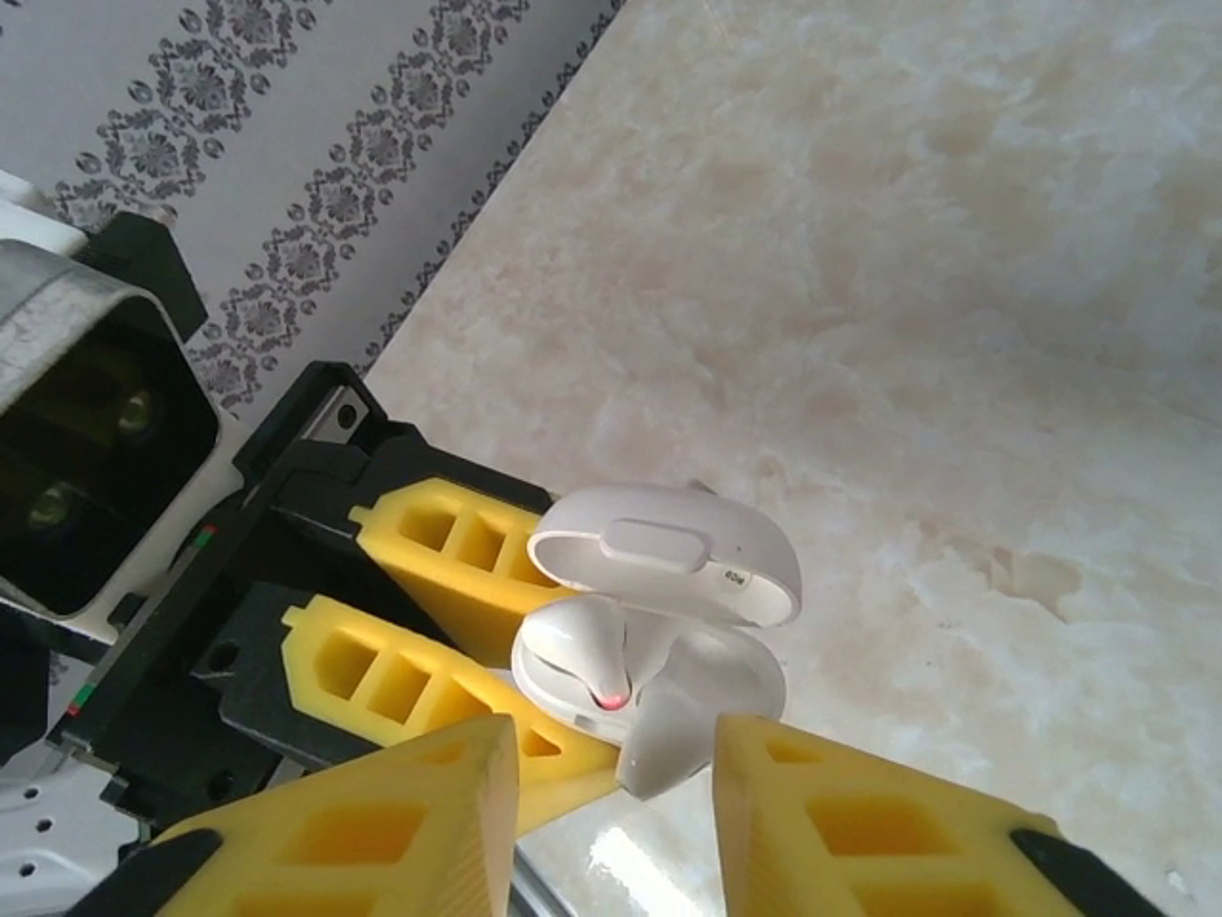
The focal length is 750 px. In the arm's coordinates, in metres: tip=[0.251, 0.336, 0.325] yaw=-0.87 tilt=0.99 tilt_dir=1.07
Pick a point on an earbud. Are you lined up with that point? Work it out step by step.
Earbud: at (575, 635)
Where the gripper would land if lowered straight down: (679, 760)
Error right in the picture ≈ -0.014 m
Error up in the picture ≈ 0.018 m
Picture right, in the arm's axes = (cos(yaw), sin(yaw)) = (cos(-0.87), sin(-0.87)) = (0.645, -0.764)
Picture up, in the arm's axes = (-sin(yaw), cos(yaw)) = (0.764, 0.645)
Move = error right × picture right + error up × picture up = -0.014 × (0.645, -0.764) + 0.018 × (0.764, 0.645) = (0.005, 0.022) m
Goal = tip + move = (0.251, 0.336) + (0.005, 0.022) = (0.256, 0.358) m
Length of the move = √(0.005² + 0.022²) = 0.023 m
Lined up (within 0.02 m)? 0.023 ≥ 0.02, so no
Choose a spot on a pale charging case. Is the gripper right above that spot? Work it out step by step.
Pale charging case: at (694, 564)
Where the gripper would land if lowered straight down: (679, 760)
Error right in the picture ≈ 0.006 m
Error up in the picture ≈ 0.026 m
Picture right, in the arm's axes = (cos(yaw), sin(yaw)) = (cos(-0.87), sin(-0.87)) = (0.645, -0.764)
Picture up, in the arm's axes = (-sin(yaw), cos(yaw)) = (0.764, 0.645)
Move = error right × picture right + error up × picture up = 0.006 × (0.645, -0.764) + 0.026 × (0.764, 0.645) = (0.024, 0.012) m
Goal = tip + move = (0.251, 0.336) + (0.024, 0.012) = (0.275, 0.348) m
Length of the move = √(0.024² + 0.012²) = 0.027 m
Lined up (within 0.02 m)? 0.027 ≥ 0.02, so no
